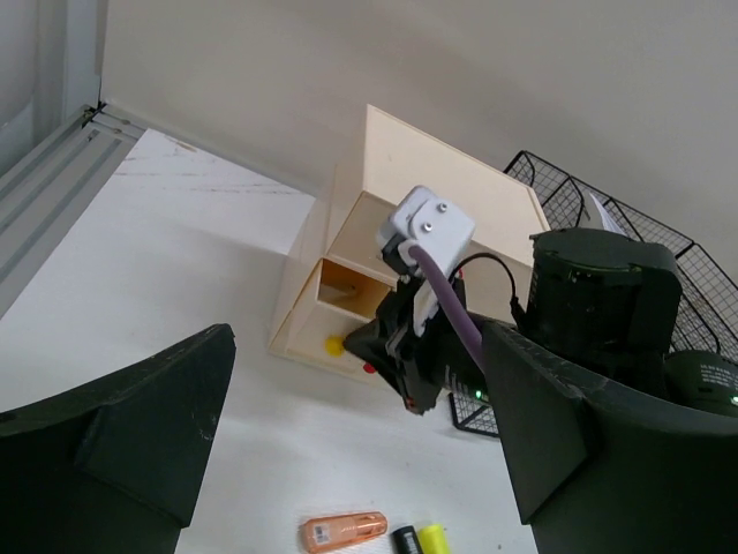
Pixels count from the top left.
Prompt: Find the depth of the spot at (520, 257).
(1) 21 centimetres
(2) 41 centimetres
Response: (2)

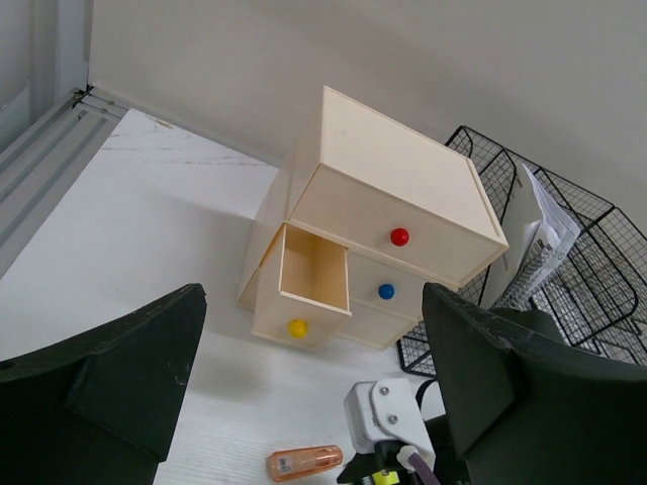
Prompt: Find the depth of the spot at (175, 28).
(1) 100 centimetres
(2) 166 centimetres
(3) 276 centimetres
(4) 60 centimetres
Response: (4)

